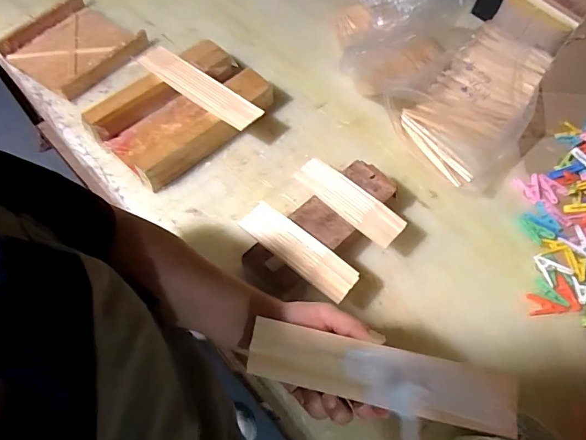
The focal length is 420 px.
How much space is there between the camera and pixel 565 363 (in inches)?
22.22

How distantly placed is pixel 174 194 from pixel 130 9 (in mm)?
543

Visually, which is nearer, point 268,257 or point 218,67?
point 268,257

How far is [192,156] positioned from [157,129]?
0.347 feet

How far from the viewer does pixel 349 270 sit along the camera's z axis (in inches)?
21.77

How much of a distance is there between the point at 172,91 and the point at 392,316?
53.5 centimetres

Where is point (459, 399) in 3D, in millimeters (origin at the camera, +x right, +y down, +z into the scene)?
(147, 158, 365)

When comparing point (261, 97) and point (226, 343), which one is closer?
point (226, 343)

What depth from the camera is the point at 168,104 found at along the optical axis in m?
0.761

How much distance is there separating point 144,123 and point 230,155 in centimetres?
16.5

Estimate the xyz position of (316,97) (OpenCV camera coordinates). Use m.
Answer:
(0.046, -0.237, 0.801)

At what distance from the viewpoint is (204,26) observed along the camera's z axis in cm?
88.2

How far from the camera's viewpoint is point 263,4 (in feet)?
3.194

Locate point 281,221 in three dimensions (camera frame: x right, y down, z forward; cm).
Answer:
(-1.6, 0.1, 58.7)

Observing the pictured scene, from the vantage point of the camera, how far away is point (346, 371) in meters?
0.372

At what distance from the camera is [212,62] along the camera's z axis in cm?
77.3

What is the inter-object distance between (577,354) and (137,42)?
93.0 centimetres

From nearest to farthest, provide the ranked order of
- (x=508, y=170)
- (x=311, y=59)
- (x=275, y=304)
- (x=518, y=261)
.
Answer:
1. (x=275, y=304)
2. (x=518, y=261)
3. (x=508, y=170)
4. (x=311, y=59)

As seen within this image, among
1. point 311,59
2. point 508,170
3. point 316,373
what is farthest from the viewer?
point 311,59

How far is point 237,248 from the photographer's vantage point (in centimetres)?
65.3

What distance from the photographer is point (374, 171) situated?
65.0 cm

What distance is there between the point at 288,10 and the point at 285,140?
39.7cm

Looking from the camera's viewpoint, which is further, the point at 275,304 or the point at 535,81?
the point at 535,81
